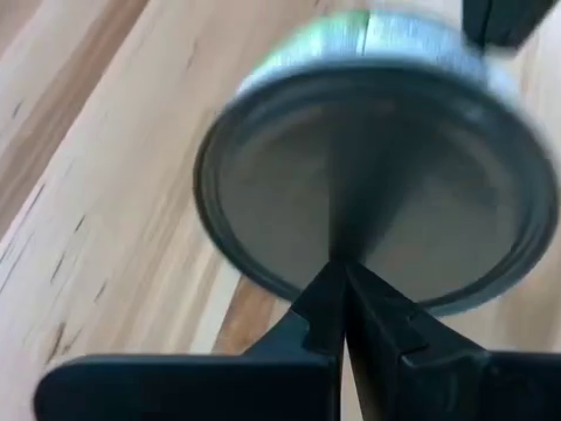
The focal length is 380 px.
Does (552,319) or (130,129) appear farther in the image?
(130,129)

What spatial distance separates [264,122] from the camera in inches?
3.14

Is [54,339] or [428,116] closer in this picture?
[428,116]

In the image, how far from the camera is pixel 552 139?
0.510ft

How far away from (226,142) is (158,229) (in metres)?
0.074

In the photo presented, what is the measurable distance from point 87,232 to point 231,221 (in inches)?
3.12

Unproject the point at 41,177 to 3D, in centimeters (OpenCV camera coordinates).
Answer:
(-9.3, -1.3, 15.5)

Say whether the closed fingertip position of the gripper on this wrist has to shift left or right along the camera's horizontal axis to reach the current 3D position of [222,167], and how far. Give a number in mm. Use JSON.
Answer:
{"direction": "left", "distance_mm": 33}

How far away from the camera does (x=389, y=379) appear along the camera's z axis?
0.062 metres

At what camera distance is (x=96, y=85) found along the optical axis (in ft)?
0.550

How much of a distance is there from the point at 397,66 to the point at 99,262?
0.407ft

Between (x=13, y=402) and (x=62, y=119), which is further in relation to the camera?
(x=62, y=119)

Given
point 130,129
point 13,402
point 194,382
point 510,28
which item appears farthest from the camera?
point 130,129

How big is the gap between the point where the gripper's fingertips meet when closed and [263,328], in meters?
0.043

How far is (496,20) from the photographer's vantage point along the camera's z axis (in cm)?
6.8

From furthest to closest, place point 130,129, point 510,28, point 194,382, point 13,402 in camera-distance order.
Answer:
point 130,129, point 13,402, point 510,28, point 194,382

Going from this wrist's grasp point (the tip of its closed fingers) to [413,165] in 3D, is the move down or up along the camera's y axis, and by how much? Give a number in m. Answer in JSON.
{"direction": "up", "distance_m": 0.030}

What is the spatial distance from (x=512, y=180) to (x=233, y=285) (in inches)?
3.85

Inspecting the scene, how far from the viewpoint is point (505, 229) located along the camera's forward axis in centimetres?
8.5

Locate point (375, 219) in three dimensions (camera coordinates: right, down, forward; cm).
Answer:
(2.3, 0.2, 9.1)

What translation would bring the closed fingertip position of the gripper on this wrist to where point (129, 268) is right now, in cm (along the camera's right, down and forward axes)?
(-7.4, 0.1, 3.5)

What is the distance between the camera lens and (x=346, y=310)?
0.082 metres

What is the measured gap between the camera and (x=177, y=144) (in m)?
0.158

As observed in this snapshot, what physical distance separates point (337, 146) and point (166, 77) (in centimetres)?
11.6

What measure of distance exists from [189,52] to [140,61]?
22mm

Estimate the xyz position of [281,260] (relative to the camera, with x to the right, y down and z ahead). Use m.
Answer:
(0.000, 0.013, 0.101)

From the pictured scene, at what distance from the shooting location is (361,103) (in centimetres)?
7.4
